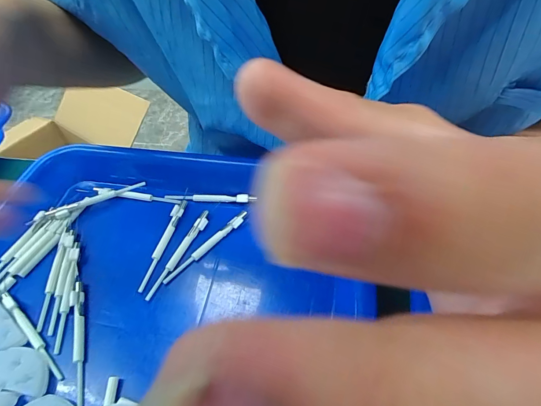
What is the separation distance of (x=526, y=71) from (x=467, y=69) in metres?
0.026

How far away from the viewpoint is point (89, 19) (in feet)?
0.682

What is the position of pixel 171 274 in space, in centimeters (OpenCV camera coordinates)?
(-6.3, 4.5, 20.7)

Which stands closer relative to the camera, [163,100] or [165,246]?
[165,246]

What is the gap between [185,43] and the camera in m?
0.184

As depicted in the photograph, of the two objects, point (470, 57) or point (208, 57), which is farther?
point (208, 57)

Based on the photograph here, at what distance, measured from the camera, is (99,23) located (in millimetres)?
209

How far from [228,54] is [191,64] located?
4.2 cm

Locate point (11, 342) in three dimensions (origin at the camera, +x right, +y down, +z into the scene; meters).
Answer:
(-0.143, 0.077, 0.181)

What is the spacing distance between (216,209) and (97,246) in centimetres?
8.4

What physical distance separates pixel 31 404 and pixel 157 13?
0.209 meters

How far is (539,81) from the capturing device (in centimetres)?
16.0

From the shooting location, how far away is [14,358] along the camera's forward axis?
175 millimetres

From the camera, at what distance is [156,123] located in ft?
4.520

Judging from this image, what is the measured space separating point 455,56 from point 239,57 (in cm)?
10.5

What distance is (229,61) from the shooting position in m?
0.164

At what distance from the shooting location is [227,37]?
0.155 m

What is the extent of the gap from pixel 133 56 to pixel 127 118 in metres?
0.686

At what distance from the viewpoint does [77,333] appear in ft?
0.612

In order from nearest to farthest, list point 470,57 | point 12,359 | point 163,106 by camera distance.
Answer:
point 470,57 < point 12,359 < point 163,106

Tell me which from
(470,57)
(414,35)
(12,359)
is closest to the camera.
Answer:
(414,35)

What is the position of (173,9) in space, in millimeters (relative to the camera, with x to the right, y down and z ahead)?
(-52, -104, 173)

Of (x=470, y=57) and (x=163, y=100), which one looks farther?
(x=163, y=100)
